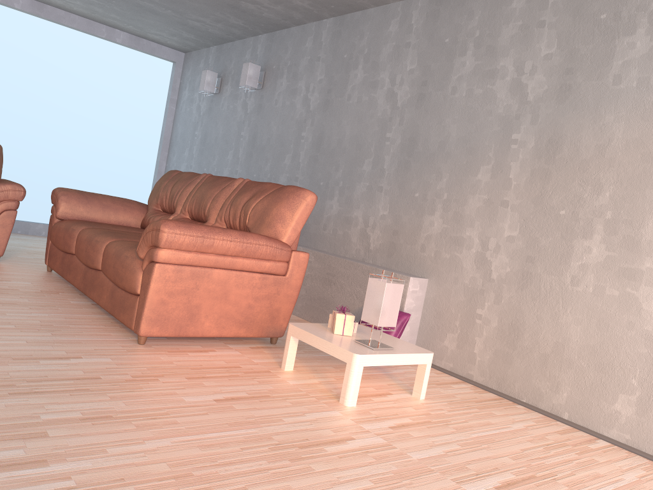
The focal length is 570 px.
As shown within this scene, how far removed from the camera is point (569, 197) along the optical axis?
301 centimetres

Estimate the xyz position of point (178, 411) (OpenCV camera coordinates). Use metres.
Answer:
(-0.55, 0.62, 2.11)

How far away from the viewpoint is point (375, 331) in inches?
123

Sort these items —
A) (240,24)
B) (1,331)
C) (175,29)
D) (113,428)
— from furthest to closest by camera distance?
(175,29), (240,24), (1,331), (113,428)

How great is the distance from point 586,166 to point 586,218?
28 centimetres

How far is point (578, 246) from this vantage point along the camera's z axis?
2.95 m

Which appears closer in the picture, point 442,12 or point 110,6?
point 442,12

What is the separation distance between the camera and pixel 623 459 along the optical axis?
2507 mm

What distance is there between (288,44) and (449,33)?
195cm

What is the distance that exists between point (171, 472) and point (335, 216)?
3.00 m

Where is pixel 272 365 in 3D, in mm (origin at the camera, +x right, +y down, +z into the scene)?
(-280, 628, 2941)

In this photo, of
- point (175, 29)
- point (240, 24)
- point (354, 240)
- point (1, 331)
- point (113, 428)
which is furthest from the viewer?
point (175, 29)

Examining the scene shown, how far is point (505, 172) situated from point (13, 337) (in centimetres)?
274

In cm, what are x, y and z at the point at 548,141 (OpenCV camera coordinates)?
(123, -57, 314)

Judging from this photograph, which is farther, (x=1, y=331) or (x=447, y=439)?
(x=1, y=331)

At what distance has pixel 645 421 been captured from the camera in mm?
2615

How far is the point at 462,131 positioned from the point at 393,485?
95.0 inches

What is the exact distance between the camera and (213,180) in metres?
4.09

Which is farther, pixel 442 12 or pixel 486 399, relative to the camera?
pixel 442 12

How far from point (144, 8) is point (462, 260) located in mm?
4081

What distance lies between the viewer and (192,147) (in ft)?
21.6

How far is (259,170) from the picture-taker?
540cm

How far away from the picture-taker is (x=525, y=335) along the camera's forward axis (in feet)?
10.2
